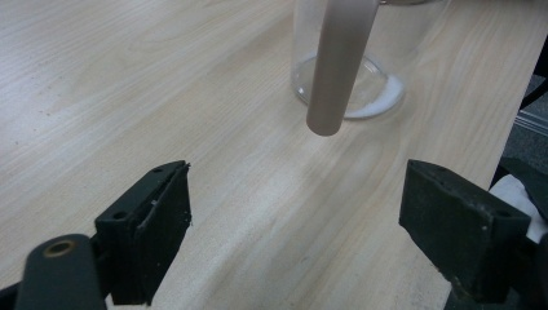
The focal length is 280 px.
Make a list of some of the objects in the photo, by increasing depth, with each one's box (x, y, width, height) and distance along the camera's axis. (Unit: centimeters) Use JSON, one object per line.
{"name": "clear glass cup", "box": [291, 0, 157, 119], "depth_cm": 13.3}
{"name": "white cloth", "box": [490, 174, 58, 69], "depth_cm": 24.1}

